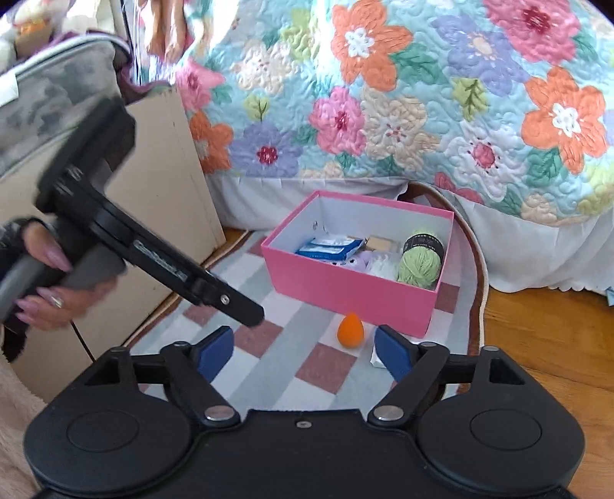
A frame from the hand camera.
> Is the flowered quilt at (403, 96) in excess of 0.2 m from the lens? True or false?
True
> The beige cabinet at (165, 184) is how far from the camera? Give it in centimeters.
The estimated depth of the beige cabinet at (165, 184) from the camera is 49.4 cm.
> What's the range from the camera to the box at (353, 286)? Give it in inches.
In camera coordinates, the box at (353, 286) has a depth of 15.6 in.
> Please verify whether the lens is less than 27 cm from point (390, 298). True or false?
False
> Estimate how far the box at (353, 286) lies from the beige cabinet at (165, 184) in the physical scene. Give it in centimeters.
distance from the beige cabinet at (165, 184) to the box at (353, 286) is roughly 39.6 cm
